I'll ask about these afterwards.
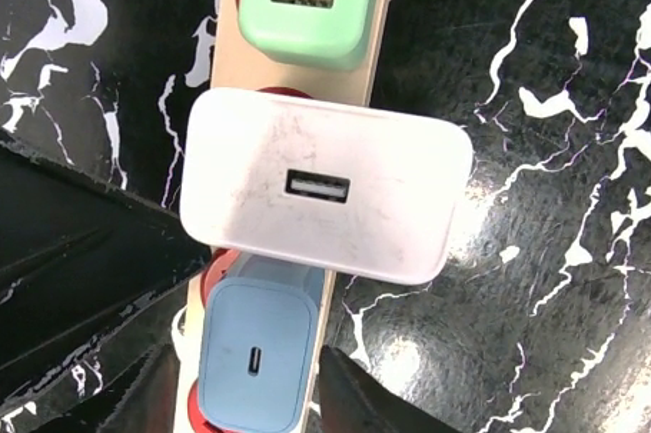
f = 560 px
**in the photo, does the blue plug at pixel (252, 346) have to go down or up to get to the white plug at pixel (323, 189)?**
up

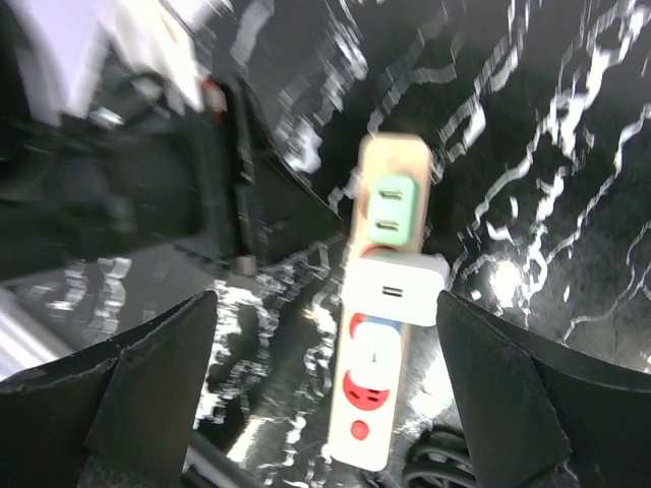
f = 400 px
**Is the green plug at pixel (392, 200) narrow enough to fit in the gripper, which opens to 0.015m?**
no

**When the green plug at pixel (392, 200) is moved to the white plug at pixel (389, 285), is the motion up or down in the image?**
down

